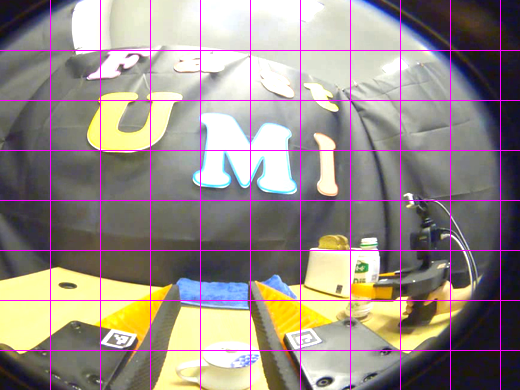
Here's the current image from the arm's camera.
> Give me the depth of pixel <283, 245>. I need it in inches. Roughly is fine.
27
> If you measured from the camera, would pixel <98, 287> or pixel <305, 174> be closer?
pixel <98, 287>
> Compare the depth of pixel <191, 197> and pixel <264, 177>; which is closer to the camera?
pixel <191, 197>
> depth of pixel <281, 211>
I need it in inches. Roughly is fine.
28
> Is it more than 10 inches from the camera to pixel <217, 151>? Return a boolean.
true
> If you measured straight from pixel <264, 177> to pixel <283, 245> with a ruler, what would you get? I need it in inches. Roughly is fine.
11
